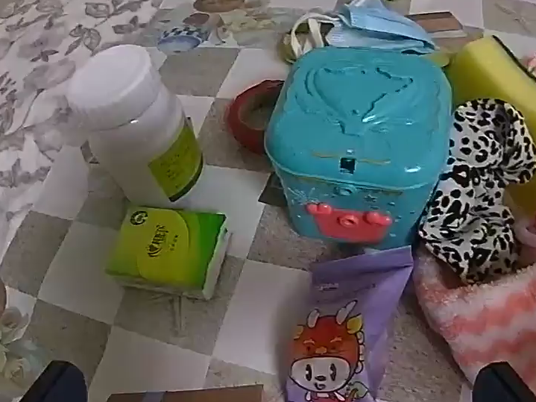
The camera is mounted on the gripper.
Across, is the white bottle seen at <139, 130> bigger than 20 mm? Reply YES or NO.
YES
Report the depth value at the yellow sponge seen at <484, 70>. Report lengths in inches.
Looks like 8.5 in.
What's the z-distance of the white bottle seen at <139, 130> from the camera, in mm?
It's roughly 228 mm from the lens.
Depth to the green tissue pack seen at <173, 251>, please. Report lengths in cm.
The depth is 24.8 cm.
